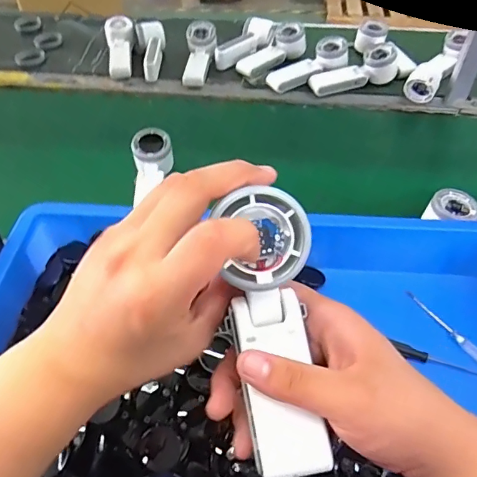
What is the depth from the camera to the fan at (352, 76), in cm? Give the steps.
Edge pixels: (313, 94), (397, 55)
Real size parallel to the image plane ≈ 17.5 cm
Apparent size = √((397 − 313)² + (94 − 55)²) = 93 px
Focal length ≈ 470 px
Depth = focal length × real size ÷ apparent size = 470 × 17.5 ÷ 93 = 88.4 cm
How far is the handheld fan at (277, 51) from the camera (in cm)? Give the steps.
Edge pixels: (246, 78), (304, 27)
Real size parallel to the image plane ≈ 15.6 cm
Apparent size = √((304 − 246)² + (78 − 27)²) = 77 px
Depth = focal length × real size ÷ apparent size = 470 × 15.6 ÷ 77 = 95.2 cm
